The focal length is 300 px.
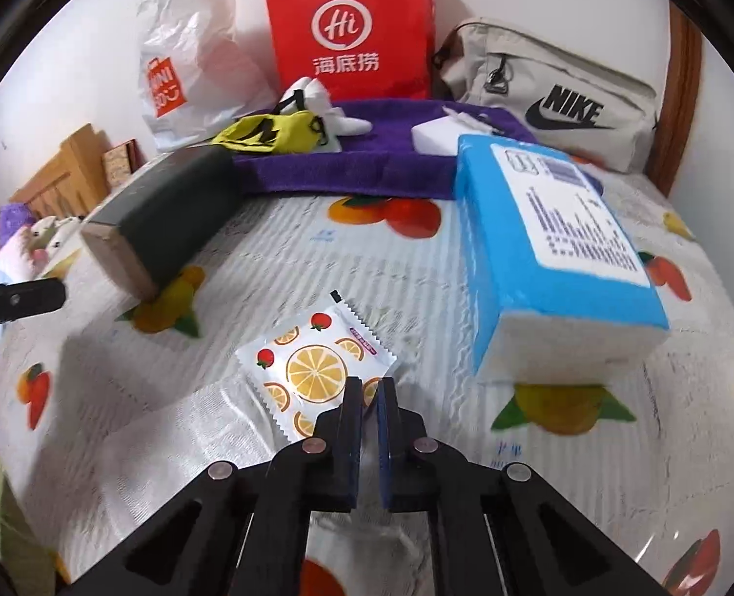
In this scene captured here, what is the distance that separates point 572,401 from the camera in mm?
114

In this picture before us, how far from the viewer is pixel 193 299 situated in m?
0.172

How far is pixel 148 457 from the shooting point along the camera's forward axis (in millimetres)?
104

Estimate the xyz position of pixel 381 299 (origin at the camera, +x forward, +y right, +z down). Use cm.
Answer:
(16.3, 0.8, 0.1)

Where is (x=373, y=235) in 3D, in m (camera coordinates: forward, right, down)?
(0.199, 0.004, -0.042)

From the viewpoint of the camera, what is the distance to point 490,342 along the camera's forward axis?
99 millimetres

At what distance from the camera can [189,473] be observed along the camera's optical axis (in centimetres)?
10.2

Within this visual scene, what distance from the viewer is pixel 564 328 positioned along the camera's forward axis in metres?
0.086

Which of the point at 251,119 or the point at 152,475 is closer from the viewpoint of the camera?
the point at 152,475

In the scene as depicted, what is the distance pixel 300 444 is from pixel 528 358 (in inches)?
3.48

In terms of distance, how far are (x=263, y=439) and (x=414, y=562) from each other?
0.266 feet

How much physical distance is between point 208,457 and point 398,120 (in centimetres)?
40.2

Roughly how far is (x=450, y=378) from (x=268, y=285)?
0.116 metres

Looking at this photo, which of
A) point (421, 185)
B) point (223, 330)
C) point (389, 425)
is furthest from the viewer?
point (421, 185)

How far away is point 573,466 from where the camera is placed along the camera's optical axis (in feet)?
0.307

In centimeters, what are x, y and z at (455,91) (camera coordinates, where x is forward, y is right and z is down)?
(35.1, 12.7, -30.2)

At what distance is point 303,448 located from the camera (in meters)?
0.072

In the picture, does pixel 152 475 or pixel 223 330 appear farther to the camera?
pixel 223 330

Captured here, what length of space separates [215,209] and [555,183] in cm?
23.3

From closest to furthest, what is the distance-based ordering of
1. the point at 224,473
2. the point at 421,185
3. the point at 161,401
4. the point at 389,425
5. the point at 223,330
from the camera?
the point at 224,473 → the point at 389,425 → the point at 161,401 → the point at 223,330 → the point at 421,185

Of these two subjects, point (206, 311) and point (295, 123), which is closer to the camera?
point (206, 311)

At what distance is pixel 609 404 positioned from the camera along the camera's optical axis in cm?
10.9

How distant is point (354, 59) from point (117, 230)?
0.372 metres
